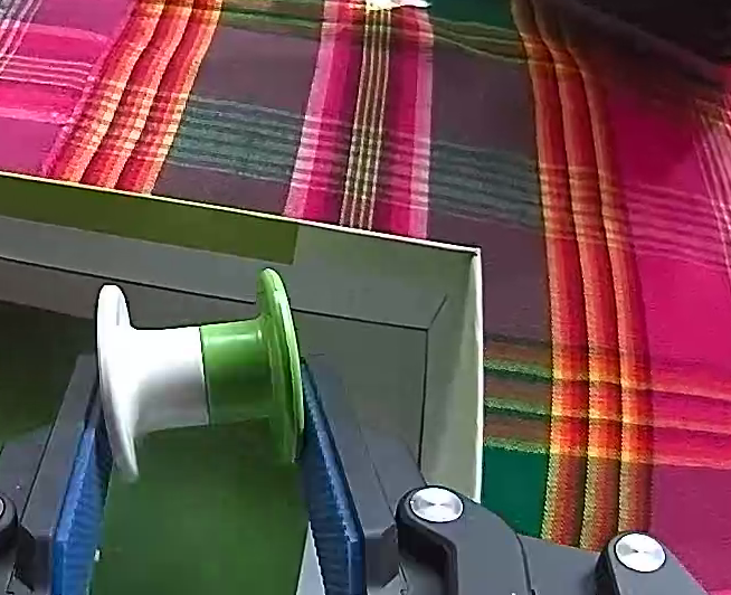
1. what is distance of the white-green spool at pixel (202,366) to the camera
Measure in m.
0.106 metres.
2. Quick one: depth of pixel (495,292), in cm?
18.2 centimetres.
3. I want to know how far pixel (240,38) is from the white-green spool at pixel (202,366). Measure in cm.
14.7 centimetres.
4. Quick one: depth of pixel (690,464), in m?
0.167 metres.
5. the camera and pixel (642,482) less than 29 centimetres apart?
Yes.
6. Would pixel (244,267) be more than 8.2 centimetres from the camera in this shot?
Yes.
